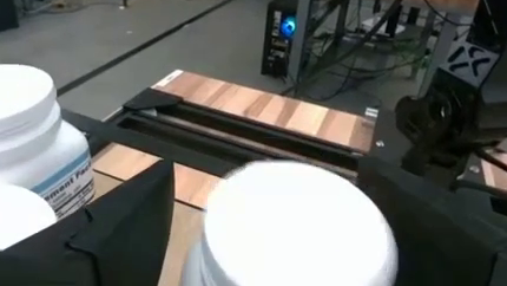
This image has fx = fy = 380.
<question>How far are the pincers' tips from the white bottle seen at (292, 257)?
[A] 18.6 cm
[B] 39.3 cm
[C] 4.1 cm
[D] 8.8 cm</question>
<answer>[C]</answer>
